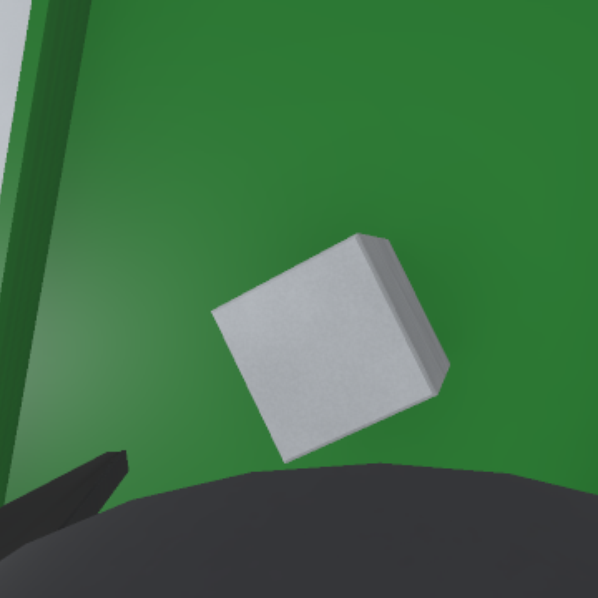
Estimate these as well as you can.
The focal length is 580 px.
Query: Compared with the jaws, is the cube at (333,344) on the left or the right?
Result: Left.
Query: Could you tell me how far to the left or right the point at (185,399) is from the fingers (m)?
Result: Left 0.06 m.
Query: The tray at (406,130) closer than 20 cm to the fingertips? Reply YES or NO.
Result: YES.
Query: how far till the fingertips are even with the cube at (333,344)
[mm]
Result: Approximately 28 mm.
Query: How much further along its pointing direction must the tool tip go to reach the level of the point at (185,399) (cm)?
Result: Approximately 7 cm.
